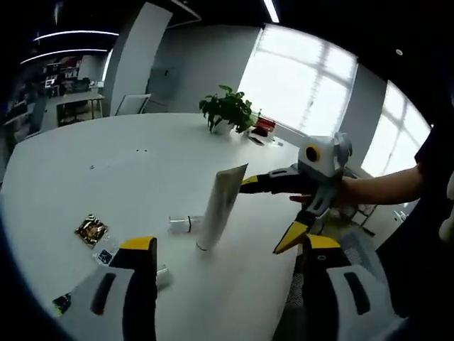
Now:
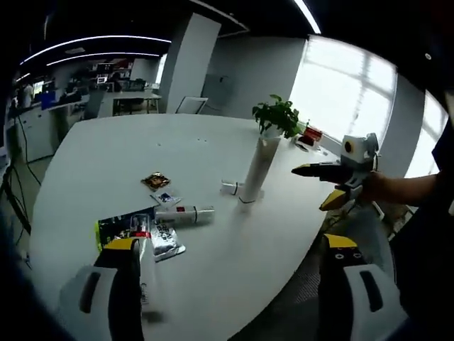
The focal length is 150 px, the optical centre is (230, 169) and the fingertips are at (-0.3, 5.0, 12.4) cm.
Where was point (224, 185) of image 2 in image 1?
[173, 222]
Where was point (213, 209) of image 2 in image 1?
[165, 267]
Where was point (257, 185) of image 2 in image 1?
[216, 231]
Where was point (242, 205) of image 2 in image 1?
[201, 253]
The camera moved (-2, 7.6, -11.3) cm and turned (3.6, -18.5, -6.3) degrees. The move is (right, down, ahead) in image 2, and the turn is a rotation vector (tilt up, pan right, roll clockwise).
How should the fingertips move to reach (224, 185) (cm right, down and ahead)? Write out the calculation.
Same point in image 1: (173, 222)
Lens distortion: too large to triangulate
Depth by eye ≈ 39.3 cm
Right of the camera ≈ -1.6 cm
Down from the camera ≈ 4.0 cm
From the fingertips = (right, down, depth) - fingertips = (-1.6, 4.0, 39.3) - (-0.3, 5.0, 12.4) = (-1.3, -1.0, 26.9) cm
Between the fingers? no
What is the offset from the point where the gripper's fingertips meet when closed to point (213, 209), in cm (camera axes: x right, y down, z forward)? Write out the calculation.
Same point in image 1: (165, 267)
Lens distortion: too large to triangulate
Depth by eye ≈ 30.3 cm
Right of the camera ≈ -3.6 cm
Down from the camera ≈ 8.1 cm
From the fingertips = (right, down, depth) - fingertips = (-3.6, 8.1, 30.3) - (-0.3, 5.0, 12.4) = (-3.3, 3.1, 17.9) cm
Between the fingers? no
